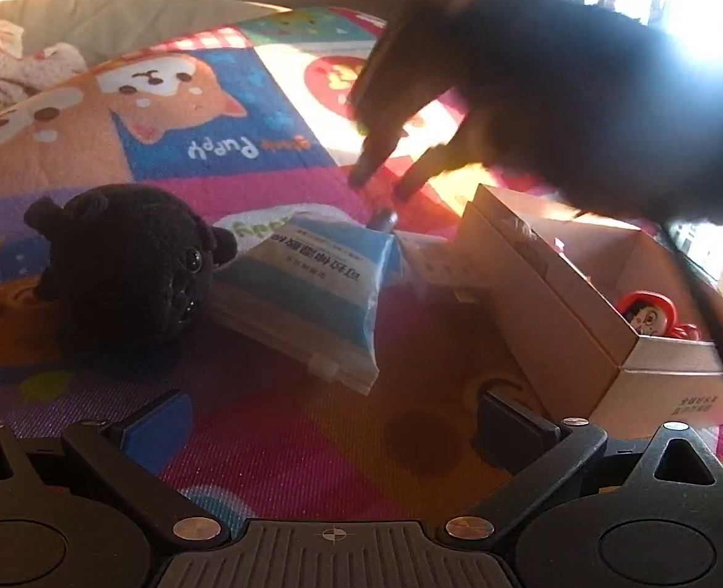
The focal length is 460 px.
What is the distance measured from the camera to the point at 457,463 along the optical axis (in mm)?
186

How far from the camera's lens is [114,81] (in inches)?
13.31

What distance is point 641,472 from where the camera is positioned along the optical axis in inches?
2.72

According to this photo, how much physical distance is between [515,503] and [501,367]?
0.195 m

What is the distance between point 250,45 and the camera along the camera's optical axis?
1.539 ft

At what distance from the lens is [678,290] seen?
34.0 cm

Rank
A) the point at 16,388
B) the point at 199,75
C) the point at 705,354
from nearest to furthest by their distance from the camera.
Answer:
the point at 16,388
the point at 705,354
the point at 199,75

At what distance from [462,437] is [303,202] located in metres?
0.236

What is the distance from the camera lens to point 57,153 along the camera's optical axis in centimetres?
26.3

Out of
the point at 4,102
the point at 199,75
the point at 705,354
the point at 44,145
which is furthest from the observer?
the point at 4,102

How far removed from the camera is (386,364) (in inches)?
9.16

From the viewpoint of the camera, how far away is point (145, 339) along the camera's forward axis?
0.544 feet

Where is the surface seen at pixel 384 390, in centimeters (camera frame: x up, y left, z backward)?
(-4.5, -1.1, -21.5)

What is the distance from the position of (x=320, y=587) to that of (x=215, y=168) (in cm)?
33.7

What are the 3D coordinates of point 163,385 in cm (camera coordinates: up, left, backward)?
(-3.8, 8.1, -17.7)

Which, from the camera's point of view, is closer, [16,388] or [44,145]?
[16,388]

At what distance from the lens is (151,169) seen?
303mm

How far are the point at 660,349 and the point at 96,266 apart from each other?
0.806ft

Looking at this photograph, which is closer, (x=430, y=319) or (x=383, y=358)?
(x=383, y=358)

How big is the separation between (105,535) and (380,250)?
0.681 ft

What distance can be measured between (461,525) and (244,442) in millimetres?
122

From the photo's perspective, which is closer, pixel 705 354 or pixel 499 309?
pixel 705 354

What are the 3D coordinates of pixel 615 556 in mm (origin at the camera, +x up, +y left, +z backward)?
(-36, -35, -49)
